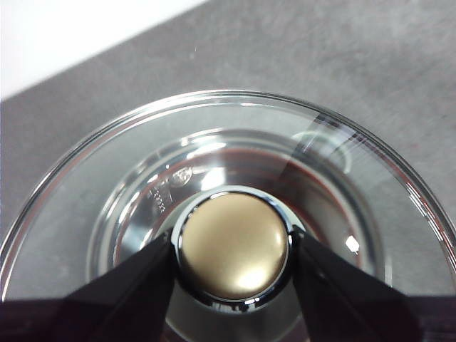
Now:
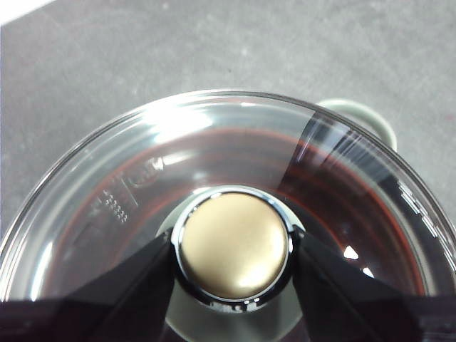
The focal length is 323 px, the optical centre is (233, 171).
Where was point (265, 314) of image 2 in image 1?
moved
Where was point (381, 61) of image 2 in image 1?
[361, 101]
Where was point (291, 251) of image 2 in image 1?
moved
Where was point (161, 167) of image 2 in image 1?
[191, 173]
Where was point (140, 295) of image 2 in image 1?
on the gripper
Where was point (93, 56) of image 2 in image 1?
[136, 94]
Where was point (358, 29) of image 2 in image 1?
[343, 75]
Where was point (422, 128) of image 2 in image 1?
hidden
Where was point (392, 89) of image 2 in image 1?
[368, 123]
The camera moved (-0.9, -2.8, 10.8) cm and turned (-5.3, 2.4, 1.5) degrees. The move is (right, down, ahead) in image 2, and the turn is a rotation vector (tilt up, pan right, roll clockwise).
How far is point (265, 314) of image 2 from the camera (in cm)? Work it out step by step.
In image 1: it moved, so can't triangulate
Depth ≈ 12.3 cm
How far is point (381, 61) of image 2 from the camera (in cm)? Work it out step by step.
In image 1: (361, 101)
Lens distortion: small
Corrected for the turn = (361, 101) rotated by (5.3, -2.4, -1.5) degrees = (346, 67)
Disparity in x = 346 − 381 = -35 px
Pixels from centre = 346 − 233 = 113 px
Depth = (focal length × move right − pixels from centre × move ahead) / disparity = (323 × (-0.9) − 113 × 10.8) / (-35) = (-290.7 − 1220.4) / (-35) = -1511.1 / (-35) = 43.2 cm
